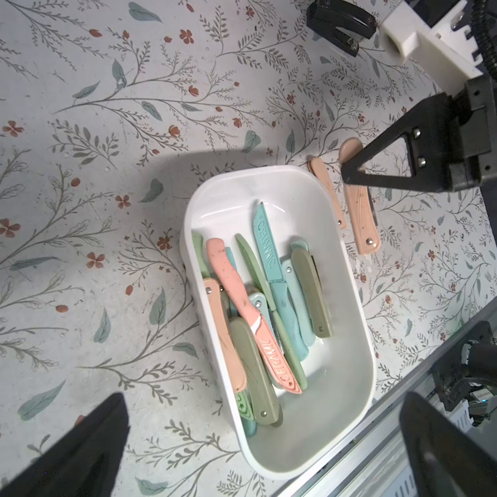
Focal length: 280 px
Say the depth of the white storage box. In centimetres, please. 29.3 cm
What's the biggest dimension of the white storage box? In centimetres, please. 24.4 cm
